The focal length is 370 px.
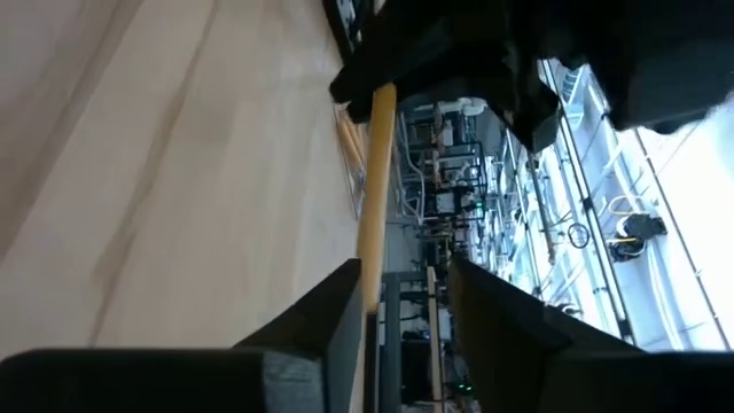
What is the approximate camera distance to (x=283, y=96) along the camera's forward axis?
0.375 m

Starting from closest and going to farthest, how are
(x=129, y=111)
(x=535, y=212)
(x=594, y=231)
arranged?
1. (x=129, y=111)
2. (x=594, y=231)
3. (x=535, y=212)

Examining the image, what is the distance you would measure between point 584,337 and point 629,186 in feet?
15.754

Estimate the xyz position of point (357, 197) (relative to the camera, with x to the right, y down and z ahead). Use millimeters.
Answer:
(-25, -18, 648)

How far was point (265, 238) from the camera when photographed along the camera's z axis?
31.3cm

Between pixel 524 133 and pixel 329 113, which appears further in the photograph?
pixel 329 113

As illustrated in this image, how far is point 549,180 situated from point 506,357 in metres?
5.380

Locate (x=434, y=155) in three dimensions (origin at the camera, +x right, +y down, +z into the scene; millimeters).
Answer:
(766, -652, 4566)

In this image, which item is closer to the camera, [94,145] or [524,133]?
[94,145]

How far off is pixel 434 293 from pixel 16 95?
9.588ft

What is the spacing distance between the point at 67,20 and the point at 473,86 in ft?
0.593

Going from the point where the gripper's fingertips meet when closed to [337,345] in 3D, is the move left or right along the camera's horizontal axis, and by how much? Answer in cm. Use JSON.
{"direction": "left", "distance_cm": 1.7}

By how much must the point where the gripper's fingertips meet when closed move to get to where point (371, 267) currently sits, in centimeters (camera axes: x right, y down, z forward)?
(-1.1, 0.2, 2.1)

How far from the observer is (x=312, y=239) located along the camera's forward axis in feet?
1.381

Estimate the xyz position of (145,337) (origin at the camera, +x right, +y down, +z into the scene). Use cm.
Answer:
(-11.3, 6.4, 18.2)

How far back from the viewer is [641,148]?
3.830 m

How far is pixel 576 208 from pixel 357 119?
498.0 cm

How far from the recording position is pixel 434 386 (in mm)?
2596

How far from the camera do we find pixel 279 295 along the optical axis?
1.075 ft

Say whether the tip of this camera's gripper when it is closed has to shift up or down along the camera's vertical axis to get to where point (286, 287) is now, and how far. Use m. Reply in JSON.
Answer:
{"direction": "down", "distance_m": 0.055}

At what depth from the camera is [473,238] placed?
4.874 m

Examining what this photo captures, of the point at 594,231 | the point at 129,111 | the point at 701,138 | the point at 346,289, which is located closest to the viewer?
the point at 346,289

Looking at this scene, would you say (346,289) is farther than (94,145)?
No

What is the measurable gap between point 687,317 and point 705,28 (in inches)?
169.96

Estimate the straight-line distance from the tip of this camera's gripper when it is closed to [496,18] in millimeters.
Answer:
106

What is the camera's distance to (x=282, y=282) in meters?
0.337

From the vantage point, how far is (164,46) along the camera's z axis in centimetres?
21.3
